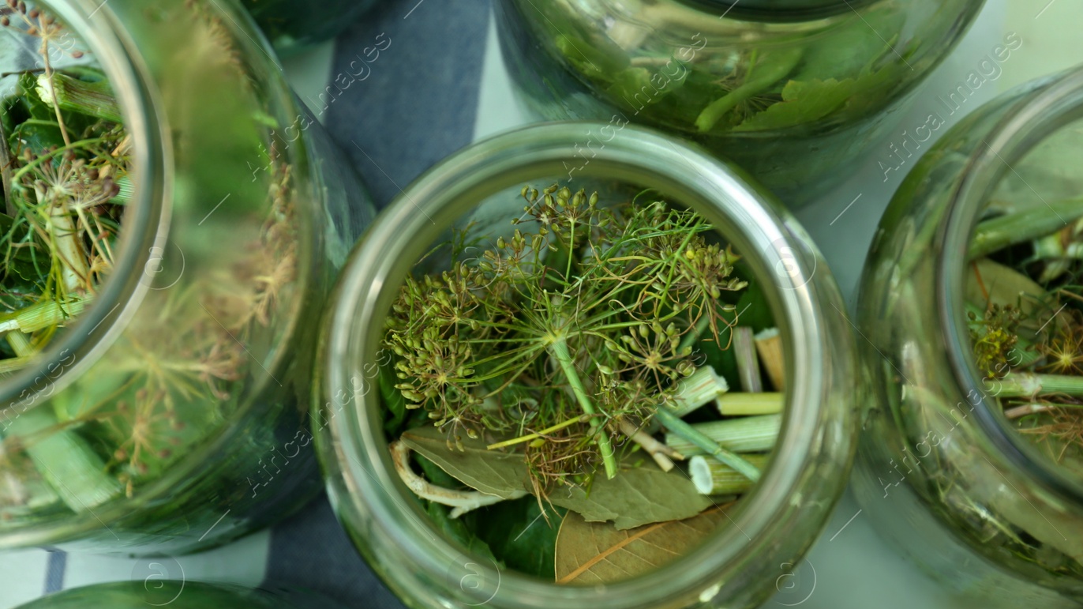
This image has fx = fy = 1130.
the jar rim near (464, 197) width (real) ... 9.0 cm.
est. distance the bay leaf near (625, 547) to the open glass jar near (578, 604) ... 2.7 cm.
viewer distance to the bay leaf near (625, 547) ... 21.8 cm.
